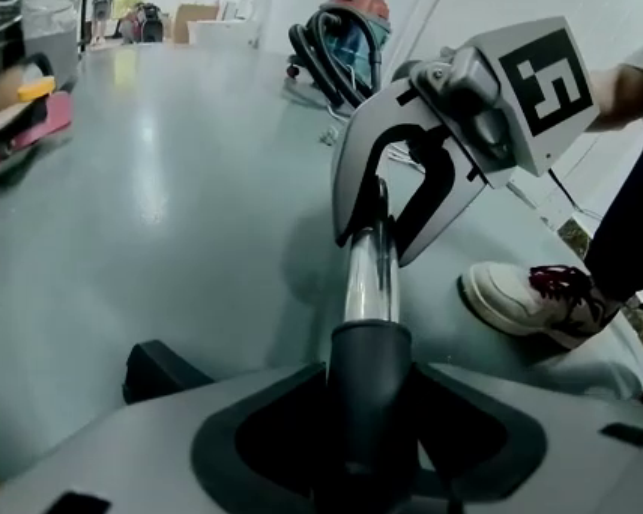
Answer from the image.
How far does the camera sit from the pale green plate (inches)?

no pale green plate in this image

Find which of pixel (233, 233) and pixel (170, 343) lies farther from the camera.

pixel (233, 233)

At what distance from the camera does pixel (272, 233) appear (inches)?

10 inches

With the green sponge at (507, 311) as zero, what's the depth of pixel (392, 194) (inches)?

not in this picture

